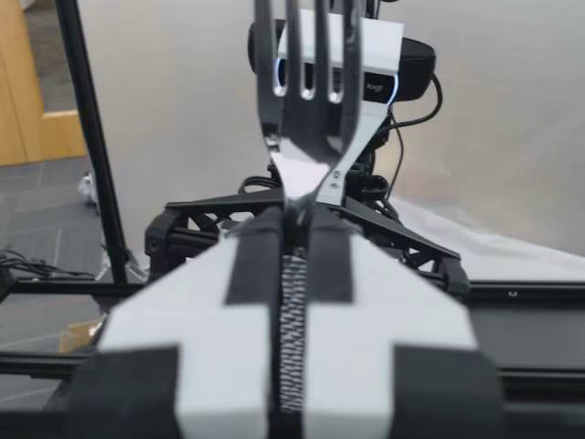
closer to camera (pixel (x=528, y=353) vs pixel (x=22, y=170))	Pixel (x=528, y=353)
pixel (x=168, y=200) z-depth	80.6 cm
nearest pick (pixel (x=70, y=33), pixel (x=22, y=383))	Pixel (x=70, y=33)
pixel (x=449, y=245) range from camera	88.7 cm
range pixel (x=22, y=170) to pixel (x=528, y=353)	351.2 cm
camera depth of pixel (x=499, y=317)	71.1 cm
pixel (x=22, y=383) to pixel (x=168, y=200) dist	99.8 cm
